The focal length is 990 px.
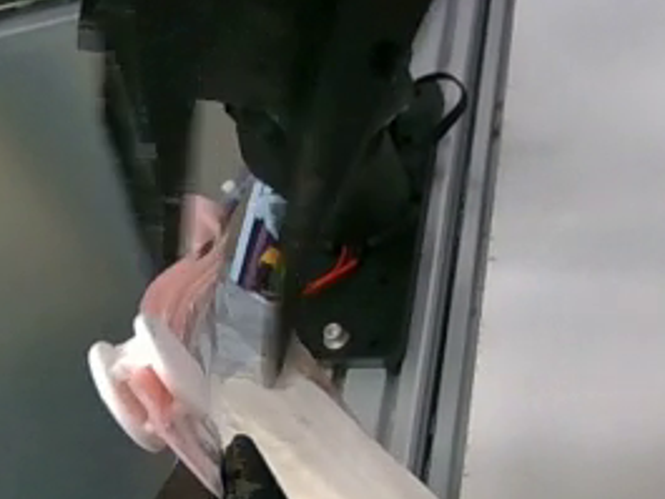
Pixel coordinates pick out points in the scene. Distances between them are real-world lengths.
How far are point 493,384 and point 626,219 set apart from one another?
116 mm

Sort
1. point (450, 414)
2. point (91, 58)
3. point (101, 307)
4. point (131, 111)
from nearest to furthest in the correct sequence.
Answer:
point (131, 111)
point (450, 414)
point (101, 307)
point (91, 58)

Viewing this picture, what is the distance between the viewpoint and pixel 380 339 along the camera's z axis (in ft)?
1.74

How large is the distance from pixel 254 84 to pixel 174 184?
0.04 meters

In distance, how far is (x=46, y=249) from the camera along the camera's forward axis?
27.19 inches

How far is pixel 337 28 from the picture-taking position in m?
0.22

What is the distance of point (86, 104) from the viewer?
0.78m

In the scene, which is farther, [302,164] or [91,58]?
[91,58]

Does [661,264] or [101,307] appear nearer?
[661,264]

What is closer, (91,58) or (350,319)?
(350,319)

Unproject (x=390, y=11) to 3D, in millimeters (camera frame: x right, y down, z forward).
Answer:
(12, -52, 223)

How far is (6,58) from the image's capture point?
2.862 feet

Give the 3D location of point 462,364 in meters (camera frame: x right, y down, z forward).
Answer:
(0.067, 0.061, 0.516)

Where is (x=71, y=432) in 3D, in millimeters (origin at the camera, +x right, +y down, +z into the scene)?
(-158, 111, 577)

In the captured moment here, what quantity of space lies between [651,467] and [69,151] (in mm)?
492

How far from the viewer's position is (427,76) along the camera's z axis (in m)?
0.63

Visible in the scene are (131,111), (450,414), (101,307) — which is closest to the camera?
(131,111)

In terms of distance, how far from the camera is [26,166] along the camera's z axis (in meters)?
0.76

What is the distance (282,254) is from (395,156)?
0.32 metres

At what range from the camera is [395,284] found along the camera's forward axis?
547 millimetres

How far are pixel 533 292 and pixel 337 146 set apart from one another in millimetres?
314

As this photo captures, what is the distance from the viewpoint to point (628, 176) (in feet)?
1.81

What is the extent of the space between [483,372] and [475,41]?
24.6cm
